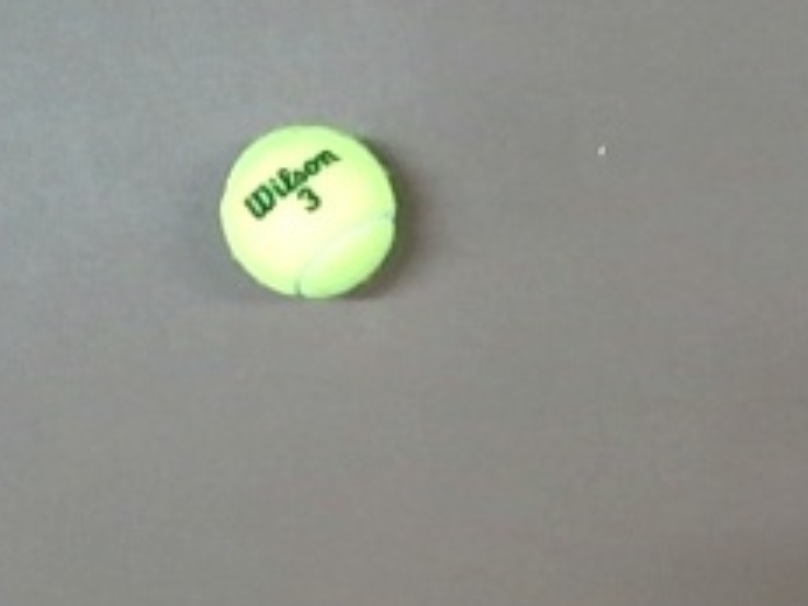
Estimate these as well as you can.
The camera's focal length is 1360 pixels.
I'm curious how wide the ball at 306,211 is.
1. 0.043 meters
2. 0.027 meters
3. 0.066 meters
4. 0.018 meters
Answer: 3
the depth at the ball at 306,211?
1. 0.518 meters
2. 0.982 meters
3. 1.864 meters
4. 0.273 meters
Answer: 1
